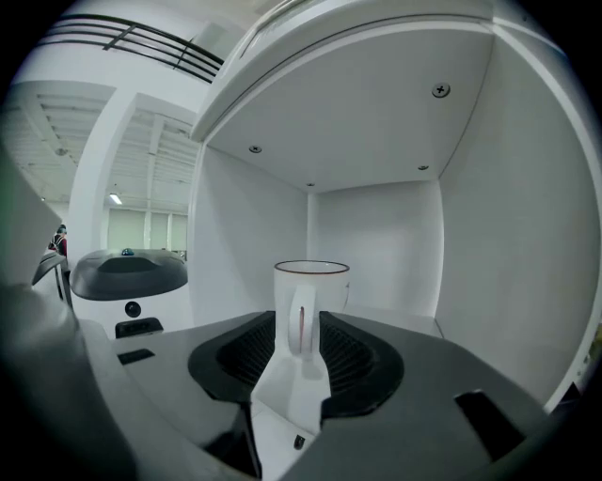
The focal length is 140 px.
(1) Please tell me whether the point at (201,274) or the point at (342,201) is farther from the camera.
Solution: The point at (342,201).
(2) Straight-line distance, the cup at (312,299) to the point at (340,234)?
Solution: 19.6 cm.
(3) whats closer to the camera the point at (340,234) or the cup at (312,299)
Solution: The cup at (312,299).
(4) Depth estimate for the point at (364,330), please.
Solution: 6.9 cm.
(5) farther from camera: the point at (216,270) or the point at (267,133)?
Solution: The point at (216,270).
